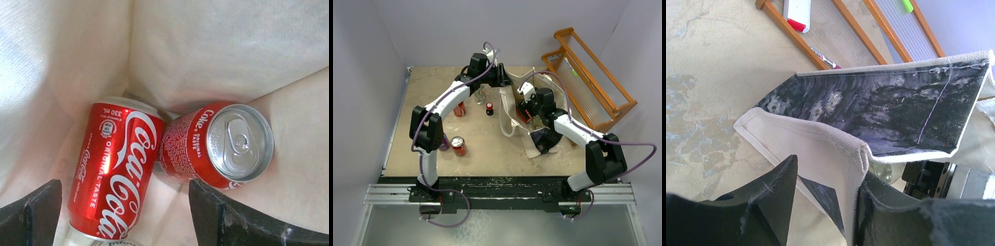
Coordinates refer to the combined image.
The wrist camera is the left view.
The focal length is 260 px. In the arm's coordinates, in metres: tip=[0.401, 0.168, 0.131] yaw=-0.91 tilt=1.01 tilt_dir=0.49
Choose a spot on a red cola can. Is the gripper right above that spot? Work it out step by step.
Red cola can: at (116, 170)
Where the gripper would land: (107, 183)
Error right in the picture ≈ 0.006 m
Error up in the picture ≈ 0.011 m
Picture right, in the arm's axes = (cos(yaw), sin(yaw)) = (cos(-0.91), sin(-0.91)) = (0.614, -0.790)
Picture up, in the arm's axes = (-sin(yaw), cos(yaw)) = (0.790, 0.614)
Move = error right × picture right + error up × picture up = 0.006 × (0.614, -0.790) + 0.011 × (0.790, 0.614) = (0.012, 0.002) m
Goal = tip + move = (0.401, 0.168) + (0.012, 0.002) = (0.413, 0.170) m
Length of the move = √(0.012² + 0.002²) = 0.012 m
Lined up (within 0.02 m)? 0.012 < 0.02, so yes
